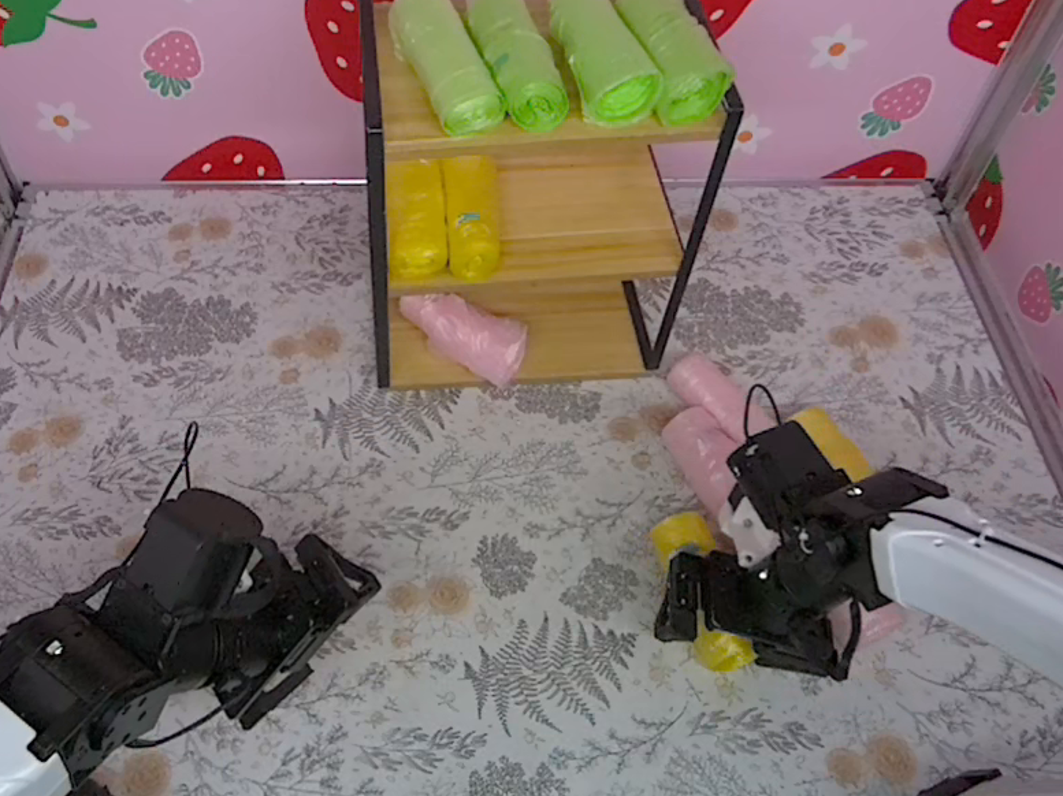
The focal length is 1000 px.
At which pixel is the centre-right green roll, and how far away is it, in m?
(688, 74), 0.772 m
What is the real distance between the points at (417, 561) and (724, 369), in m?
0.391
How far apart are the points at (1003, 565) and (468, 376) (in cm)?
55.7
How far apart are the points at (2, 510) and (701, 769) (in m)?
0.673
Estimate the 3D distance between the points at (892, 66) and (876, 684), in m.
0.669
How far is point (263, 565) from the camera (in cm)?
69.8
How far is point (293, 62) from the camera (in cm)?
112.9
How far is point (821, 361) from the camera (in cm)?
107.2
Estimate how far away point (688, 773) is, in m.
0.816
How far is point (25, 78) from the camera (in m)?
1.119
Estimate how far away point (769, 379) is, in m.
1.061
